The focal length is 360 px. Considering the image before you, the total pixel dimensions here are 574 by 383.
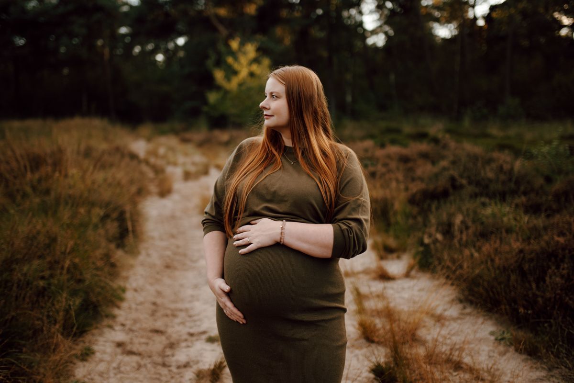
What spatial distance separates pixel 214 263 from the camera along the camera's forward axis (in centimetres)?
192

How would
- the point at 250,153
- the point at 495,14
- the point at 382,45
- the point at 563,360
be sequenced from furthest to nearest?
the point at 382,45
the point at 495,14
the point at 563,360
the point at 250,153

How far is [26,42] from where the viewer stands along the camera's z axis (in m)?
20.8

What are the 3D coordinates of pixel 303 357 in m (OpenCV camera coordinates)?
(0.08, 0.78, 1.67)

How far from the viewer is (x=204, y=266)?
4.82 m

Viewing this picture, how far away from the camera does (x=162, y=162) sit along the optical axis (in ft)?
34.3

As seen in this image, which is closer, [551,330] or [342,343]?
[342,343]

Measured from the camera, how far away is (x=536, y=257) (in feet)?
10.6

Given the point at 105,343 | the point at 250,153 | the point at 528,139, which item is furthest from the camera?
the point at 528,139

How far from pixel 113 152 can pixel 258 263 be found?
26.8 ft

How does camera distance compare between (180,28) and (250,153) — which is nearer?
(250,153)

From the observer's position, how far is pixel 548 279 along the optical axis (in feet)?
9.52

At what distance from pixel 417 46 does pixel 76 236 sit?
92.3 feet

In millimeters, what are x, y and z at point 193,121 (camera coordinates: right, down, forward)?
(-6250, -4684, 23797)

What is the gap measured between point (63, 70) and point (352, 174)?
95.5ft

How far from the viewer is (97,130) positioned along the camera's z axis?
12.3 m

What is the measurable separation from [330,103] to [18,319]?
21.6 m

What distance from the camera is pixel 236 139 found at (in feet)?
50.3

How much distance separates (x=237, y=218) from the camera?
1938 millimetres

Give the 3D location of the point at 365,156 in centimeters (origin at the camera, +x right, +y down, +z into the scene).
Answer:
(175, -78, 796)

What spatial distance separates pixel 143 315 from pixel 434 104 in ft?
76.3

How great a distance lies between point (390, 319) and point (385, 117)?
20.5 meters

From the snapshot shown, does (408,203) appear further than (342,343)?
Yes
